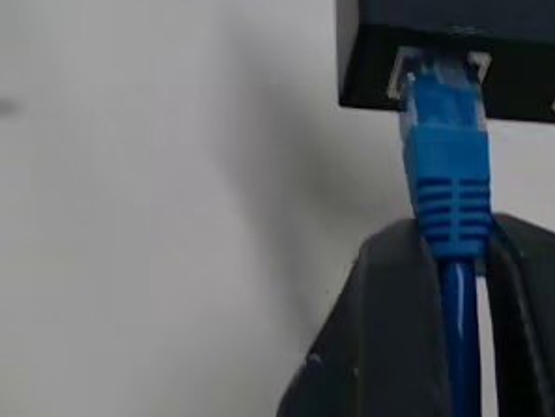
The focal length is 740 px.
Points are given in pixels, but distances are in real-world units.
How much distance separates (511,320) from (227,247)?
81 mm

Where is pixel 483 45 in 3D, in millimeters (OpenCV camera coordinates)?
(31, -25, 108)

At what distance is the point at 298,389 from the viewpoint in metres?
0.071

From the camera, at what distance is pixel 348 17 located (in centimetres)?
11.7

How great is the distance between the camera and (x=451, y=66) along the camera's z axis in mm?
106

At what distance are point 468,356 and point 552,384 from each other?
0.073 feet

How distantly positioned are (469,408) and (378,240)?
0.073ft

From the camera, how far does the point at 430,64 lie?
4.22 inches

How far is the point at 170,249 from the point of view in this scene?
138mm

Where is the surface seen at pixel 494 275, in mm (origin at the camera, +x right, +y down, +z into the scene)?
(25, 8, 82)

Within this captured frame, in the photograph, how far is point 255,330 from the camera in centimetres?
14.2

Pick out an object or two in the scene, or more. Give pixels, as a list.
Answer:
- blue Ethernet cable (447,163)

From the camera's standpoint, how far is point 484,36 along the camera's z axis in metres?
0.107

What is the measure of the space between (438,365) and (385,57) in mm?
58

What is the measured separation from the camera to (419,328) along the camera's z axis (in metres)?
0.071
